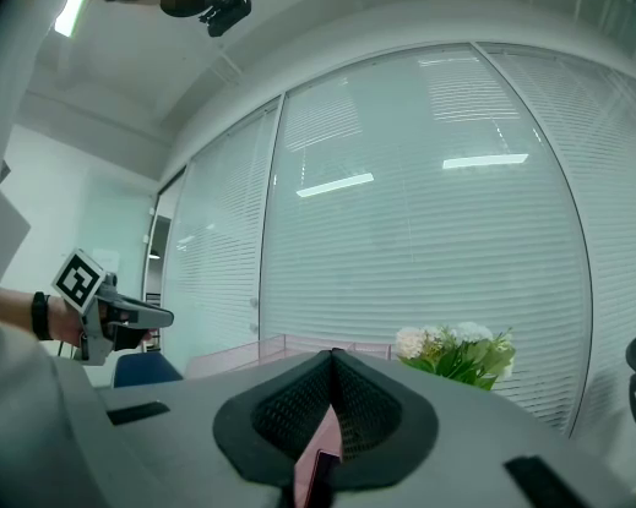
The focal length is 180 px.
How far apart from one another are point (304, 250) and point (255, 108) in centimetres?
112.4

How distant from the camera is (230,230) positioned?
2.830ft

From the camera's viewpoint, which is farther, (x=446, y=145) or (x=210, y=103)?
(x=210, y=103)

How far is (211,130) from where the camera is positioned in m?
1.359

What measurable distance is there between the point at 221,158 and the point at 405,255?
1.286 m

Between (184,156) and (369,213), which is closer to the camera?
(369,213)

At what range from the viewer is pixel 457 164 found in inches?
16.87

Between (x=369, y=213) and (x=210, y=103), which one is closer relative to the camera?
(x=369, y=213)

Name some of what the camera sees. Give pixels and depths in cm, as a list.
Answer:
- organizer (242,355): 38.4 cm

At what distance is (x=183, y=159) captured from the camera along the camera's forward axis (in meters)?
1.554

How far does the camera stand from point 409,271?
45.2 centimetres

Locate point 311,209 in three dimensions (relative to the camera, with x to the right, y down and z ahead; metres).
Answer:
(-0.023, -0.156, 0.644)

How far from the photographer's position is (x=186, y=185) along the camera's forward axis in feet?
4.376

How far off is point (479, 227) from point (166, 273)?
1.793 meters

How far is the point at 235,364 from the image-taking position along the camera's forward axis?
1.183ft

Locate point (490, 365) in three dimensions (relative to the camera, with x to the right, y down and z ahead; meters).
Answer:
(0.297, 0.198, 0.215)

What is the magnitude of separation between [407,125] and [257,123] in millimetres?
917

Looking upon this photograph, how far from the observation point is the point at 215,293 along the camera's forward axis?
0.840 metres
